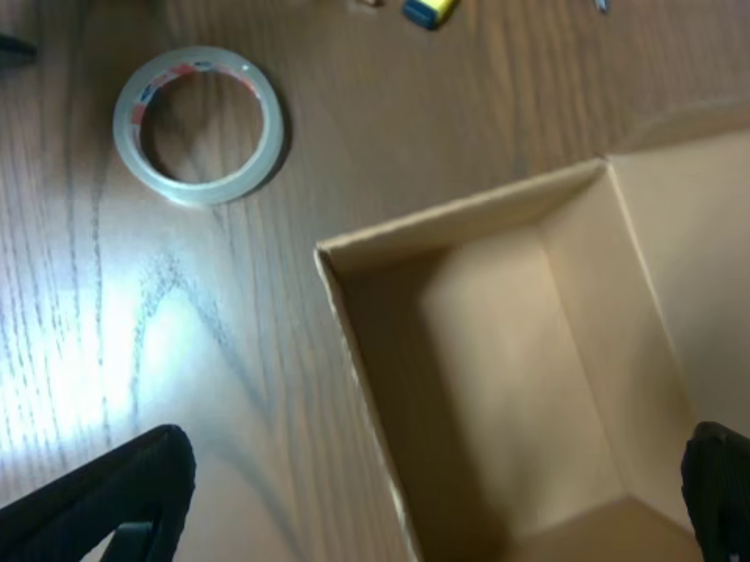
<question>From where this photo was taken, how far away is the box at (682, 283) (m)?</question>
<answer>0.234 meters</answer>
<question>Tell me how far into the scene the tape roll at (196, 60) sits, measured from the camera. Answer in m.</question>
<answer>0.311 meters</answer>
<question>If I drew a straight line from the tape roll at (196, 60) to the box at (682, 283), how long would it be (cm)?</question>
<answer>30.5 centimeters</answer>
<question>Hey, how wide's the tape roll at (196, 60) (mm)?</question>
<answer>97 millimeters</answer>
